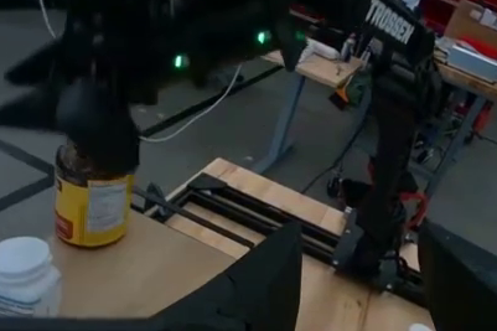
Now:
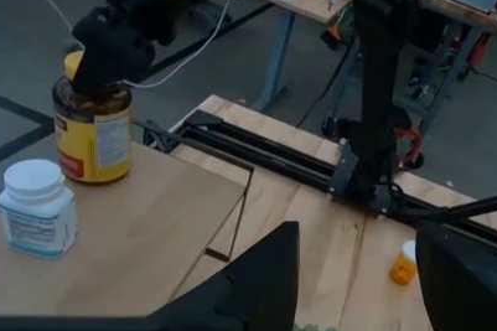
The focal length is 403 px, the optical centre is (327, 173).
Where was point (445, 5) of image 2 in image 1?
[451, 74]
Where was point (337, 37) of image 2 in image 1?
[345, 99]
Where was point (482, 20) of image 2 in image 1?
[487, 90]
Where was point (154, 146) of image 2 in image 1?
[151, 213]
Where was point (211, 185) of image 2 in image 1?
[209, 260]
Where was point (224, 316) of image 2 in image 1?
on the gripper
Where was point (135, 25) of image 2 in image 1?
moved
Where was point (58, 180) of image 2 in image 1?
[45, 260]
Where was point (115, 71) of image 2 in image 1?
moved
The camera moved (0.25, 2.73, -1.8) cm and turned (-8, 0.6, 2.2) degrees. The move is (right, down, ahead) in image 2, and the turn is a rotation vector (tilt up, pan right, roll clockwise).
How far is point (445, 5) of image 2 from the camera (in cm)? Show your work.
In image 1: (451, 74)
Lens distortion: small
Without the rotation = (451, 74) rotated by (8, -0.6, -2.2) degrees = (447, 7)
Shift in x = 447 - 445 = 2 px, too small to triangulate
Depth by eye ~ 215.5 cm
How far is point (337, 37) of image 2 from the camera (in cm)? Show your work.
In image 1: (345, 99)
Lens distortion: small
Without the rotation = (345, 99) rotated by (8, -0.6, -2.2) degrees = (337, 38)
Shift in y = 38 - 37 = 1 px, too small to triangulate
Depth by eye ~ 404.5 cm
